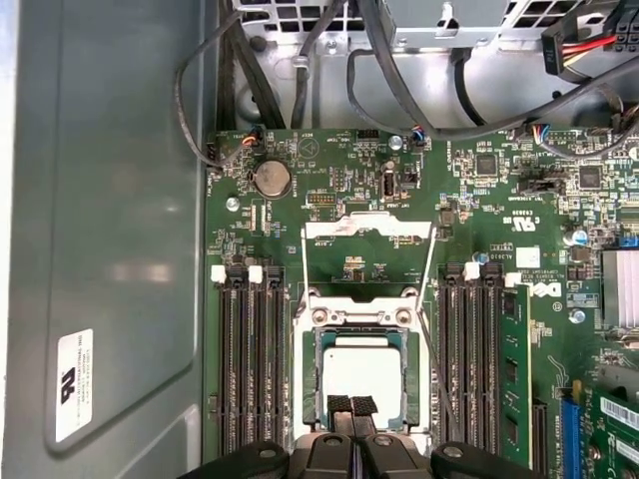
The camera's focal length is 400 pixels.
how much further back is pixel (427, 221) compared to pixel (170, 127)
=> 3.3 cm more distance.
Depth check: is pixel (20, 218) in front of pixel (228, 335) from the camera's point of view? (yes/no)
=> Yes.
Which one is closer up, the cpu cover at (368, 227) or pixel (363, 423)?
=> It's pixel (363, 423).
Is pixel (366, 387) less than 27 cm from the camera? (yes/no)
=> Yes.
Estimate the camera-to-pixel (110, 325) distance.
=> That's 13.9 cm.
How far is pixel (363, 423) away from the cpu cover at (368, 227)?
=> Roughly 12.0 cm in a straight line.
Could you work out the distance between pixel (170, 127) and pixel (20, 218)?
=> My estimate is 10.5 cm.
